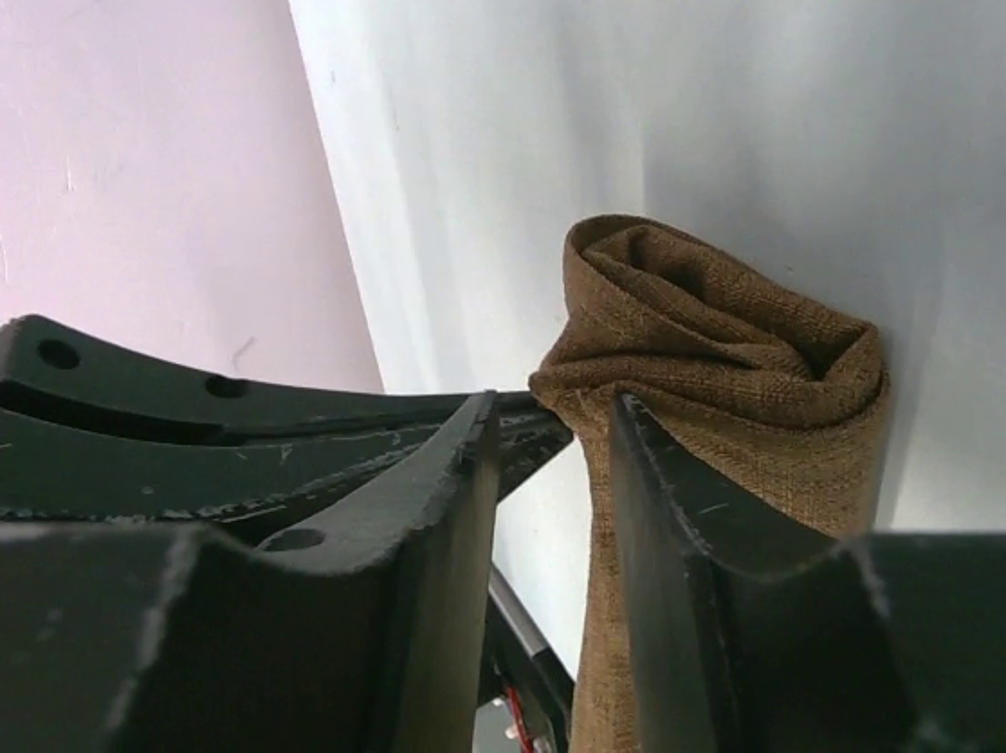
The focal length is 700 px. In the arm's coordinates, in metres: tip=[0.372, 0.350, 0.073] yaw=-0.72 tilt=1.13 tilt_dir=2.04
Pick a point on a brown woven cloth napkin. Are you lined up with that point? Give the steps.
Brown woven cloth napkin: at (761, 379)
Spot straight below the gripper: (592, 383)
Offset right in the picture: about 0.028 m
Offset up in the picture: about 0.012 m
Picture right, in the arm's axes = (cos(yaw), sin(yaw)) = (cos(-0.72), sin(-0.72)) = (0.752, -0.659)
Picture up, in the arm's axes = (-sin(yaw), cos(yaw)) = (0.659, 0.752)
Move = offset right * picture right + offset up * picture up = 0.028 * (0.752, -0.659) + 0.012 * (0.659, 0.752) = (0.029, -0.009) m
Target = tip + move = (0.372, 0.350) + (0.029, -0.009) = (0.401, 0.341) m
Length of the move = sqrt(0.029^2 + (-0.009)^2) = 0.030 m
Lined up (within 0.02 m)? 0.030 >= 0.02, so no
